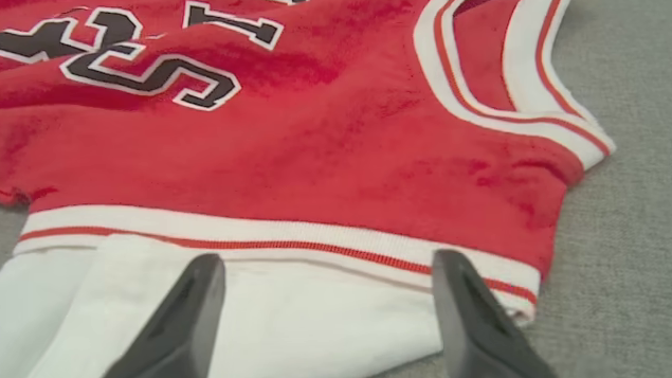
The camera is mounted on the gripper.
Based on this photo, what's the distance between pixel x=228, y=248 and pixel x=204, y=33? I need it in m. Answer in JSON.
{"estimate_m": 0.113}
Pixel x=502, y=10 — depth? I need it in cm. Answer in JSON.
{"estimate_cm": 26.2}
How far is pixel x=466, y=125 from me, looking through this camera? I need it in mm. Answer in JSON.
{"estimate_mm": 203}
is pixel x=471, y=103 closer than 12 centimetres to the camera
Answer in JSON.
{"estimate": false}
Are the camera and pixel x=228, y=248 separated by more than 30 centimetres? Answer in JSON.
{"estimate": false}
